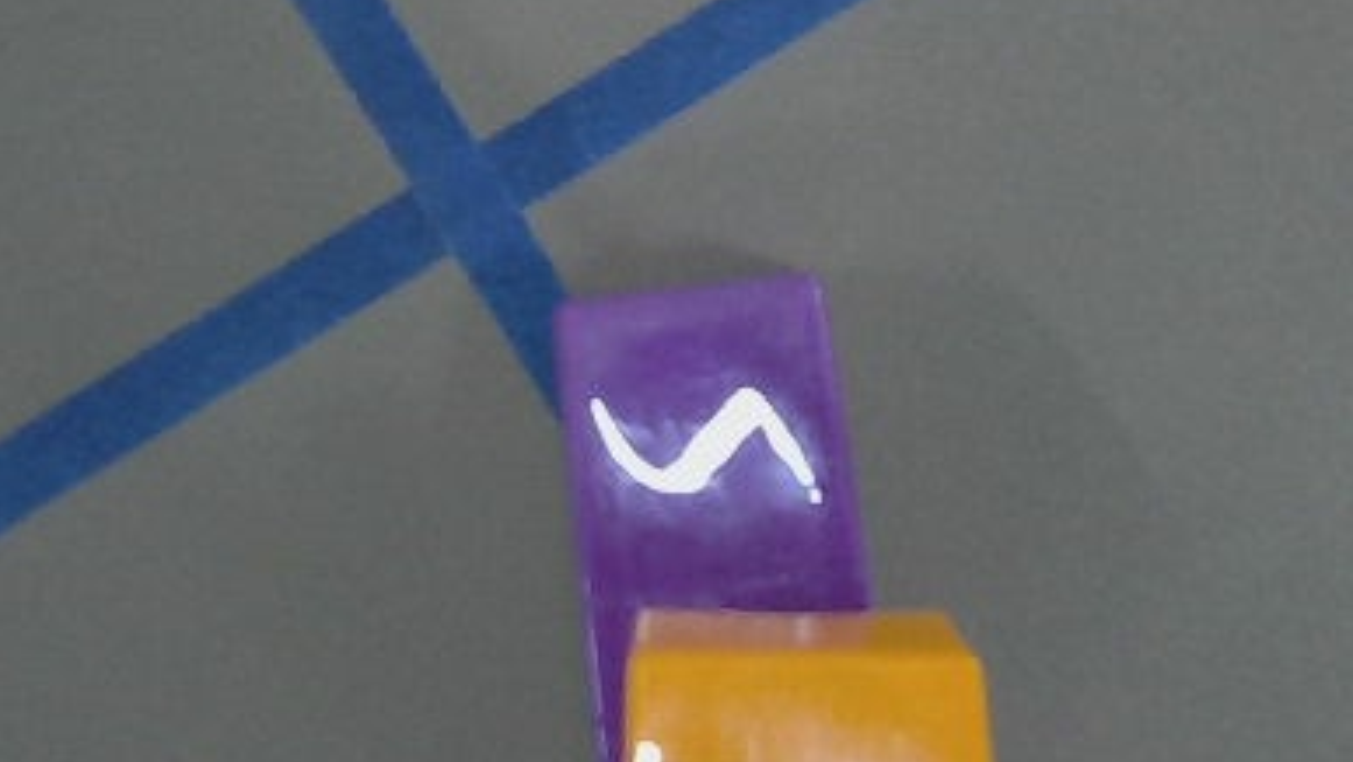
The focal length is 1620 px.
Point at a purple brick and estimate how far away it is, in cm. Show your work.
Pixel: (707, 445)
Edges: (581, 564), (862, 532)
Size in pixels = sqrt((862 - 581)^2 + (564 - 532)^2) = 283 px
Real size: about 3.3 cm
Depth = focal length * real size / size in pixels = 1620 * 3.3 / 283 = 18.9 cm
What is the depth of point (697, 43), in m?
0.204
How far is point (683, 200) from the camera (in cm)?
20.4
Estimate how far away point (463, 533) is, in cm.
20.4
